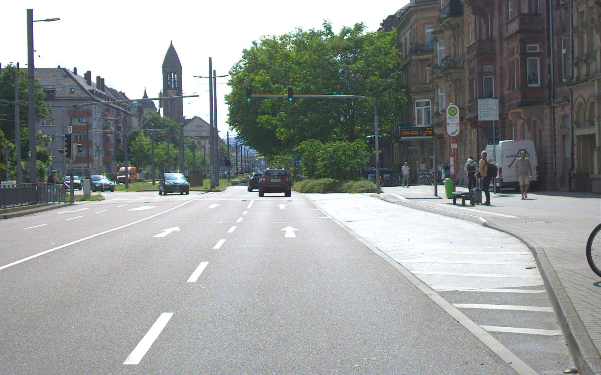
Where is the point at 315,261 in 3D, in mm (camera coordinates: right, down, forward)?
(276, 1250, 17321)

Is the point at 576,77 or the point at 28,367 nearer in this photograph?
the point at 28,367

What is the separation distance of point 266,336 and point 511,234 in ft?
43.5

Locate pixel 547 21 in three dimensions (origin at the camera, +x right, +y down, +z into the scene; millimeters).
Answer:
(12141, -7865, 52379)

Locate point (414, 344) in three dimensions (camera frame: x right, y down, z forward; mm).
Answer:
(1009, 1388, 9309)

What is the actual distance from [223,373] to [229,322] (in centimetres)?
262

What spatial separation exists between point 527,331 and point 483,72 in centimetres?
5640

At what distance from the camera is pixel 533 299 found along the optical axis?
39.3ft

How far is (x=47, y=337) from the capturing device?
31.4 feet

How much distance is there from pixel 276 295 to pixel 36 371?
5.15 m

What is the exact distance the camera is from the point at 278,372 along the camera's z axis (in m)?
8.01

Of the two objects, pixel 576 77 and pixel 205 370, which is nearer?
pixel 205 370

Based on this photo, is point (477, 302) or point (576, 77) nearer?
point (477, 302)

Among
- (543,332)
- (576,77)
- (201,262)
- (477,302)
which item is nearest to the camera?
(543,332)

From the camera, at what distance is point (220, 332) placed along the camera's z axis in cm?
980

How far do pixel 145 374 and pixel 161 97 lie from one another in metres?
51.3

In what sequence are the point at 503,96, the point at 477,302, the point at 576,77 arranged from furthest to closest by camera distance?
the point at 503,96 > the point at 576,77 > the point at 477,302

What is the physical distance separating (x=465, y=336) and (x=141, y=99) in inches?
1964

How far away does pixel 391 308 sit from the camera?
38.0 ft

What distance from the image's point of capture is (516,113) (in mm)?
61230

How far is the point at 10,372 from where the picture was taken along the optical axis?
7.89 metres

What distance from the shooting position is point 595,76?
150ft

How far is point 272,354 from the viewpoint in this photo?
345 inches
